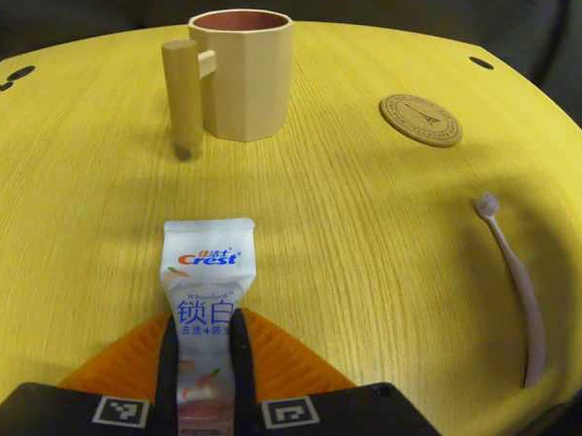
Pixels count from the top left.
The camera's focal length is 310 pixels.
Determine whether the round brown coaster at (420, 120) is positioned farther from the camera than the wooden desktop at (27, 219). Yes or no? Yes.
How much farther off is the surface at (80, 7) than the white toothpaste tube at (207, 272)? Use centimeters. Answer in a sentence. The front-to-back separation from the white toothpaste tube at (207, 272) back to the surface at (80, 7) is 15.7 centimetres.
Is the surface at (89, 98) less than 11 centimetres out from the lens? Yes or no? No.
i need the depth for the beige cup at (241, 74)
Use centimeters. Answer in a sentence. The distance from the camera to the beige cup at (241, 74) is 19.1 centimetres.
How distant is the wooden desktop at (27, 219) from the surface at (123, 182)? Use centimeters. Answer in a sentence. A straight line from the surface at (123, 182) to the wooden desktop at (27, 219) would be 8.1 centimetres long.
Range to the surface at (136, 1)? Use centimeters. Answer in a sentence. The camera is separated from the surface at (136, 1) by 33.6 centimetres.
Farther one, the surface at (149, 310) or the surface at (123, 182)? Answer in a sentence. Between the surface at (149, 310) and the surface at (123, 182), the more distant from the lens is the surface at (123, 182).
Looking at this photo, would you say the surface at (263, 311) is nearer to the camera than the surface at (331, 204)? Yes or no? Yes.
